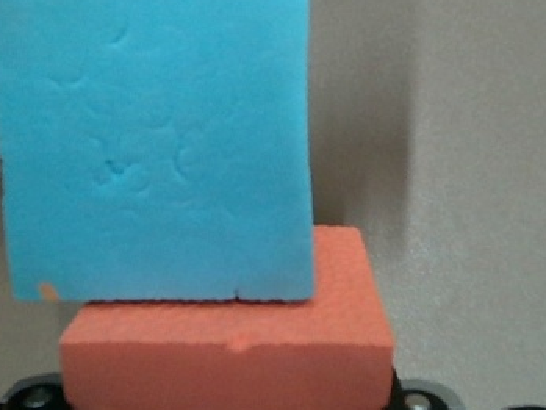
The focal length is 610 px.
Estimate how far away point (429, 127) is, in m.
0.165
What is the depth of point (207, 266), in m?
0.113
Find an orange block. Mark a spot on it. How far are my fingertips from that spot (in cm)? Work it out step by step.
Where the fingertips would meet: pixel (243, 365), depth ≈ 16.4 cm
Orange block: pixel (219, 402), depth ≈ 11.3 cm
Ahead = object depth - fingertip depth = 11.3 - 16.4 = -5.1 cm
Right of the fingertips ≈ -0.1 cm
Down from the fingertips ≈ -1.2 cm
Total distance = √(ahead² + right² + down²) = √((-5.1)² + (-0.1)² + (-1.2)²) = 5.2 cm
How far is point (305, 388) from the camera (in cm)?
11.2
